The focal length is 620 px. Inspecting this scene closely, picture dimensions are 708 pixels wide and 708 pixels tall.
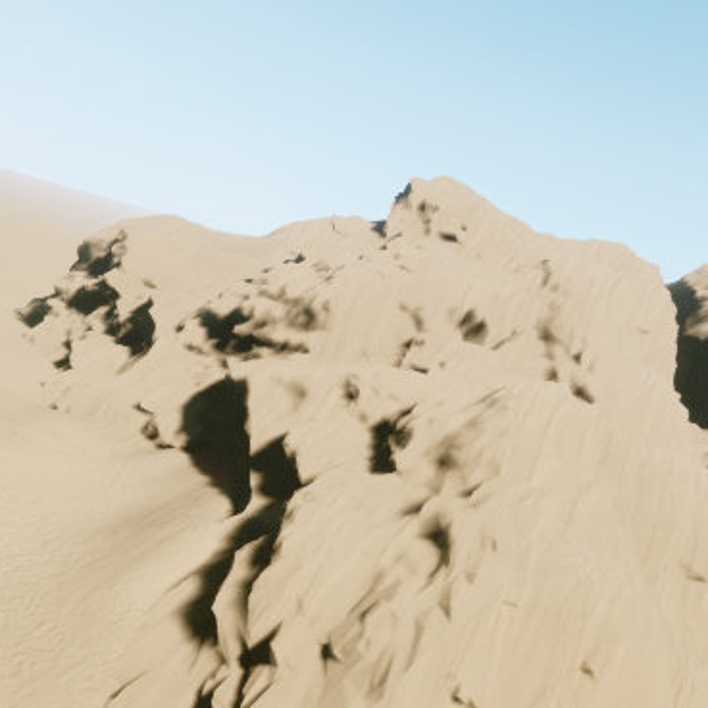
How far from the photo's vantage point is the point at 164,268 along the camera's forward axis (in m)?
62.7

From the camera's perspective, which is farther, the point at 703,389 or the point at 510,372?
the point at 703,389

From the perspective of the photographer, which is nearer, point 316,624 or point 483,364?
point 316,624

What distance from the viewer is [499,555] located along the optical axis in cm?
1957

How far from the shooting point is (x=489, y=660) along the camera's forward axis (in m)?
17.3

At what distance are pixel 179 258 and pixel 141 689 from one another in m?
49.6

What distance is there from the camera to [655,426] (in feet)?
136

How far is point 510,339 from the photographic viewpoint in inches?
1808

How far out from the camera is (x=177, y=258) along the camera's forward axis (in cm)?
6414

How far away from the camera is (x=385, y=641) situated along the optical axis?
58.8ft

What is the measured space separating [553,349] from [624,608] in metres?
28.9

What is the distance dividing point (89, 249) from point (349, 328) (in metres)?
39.6

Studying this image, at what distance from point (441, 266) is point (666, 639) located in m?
30.5

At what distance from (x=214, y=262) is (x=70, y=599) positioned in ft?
146

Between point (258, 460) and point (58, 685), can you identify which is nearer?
point (58, 685)

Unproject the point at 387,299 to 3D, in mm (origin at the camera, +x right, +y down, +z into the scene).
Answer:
(2618, -3805, 44505)

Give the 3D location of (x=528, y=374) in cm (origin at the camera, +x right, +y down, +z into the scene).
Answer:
(1324, 160, 4530)

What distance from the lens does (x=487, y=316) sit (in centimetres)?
4530

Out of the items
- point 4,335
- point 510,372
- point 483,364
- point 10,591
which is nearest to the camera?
point 10,591

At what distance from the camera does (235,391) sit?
131ft

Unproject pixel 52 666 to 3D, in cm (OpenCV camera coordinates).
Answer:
(-991, 1045, 2069)

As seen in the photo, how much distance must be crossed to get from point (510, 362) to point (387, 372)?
13.4 meters

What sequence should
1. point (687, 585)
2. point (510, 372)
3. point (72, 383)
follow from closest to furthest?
point (687, 585), point (510, 372), point (72, 383)
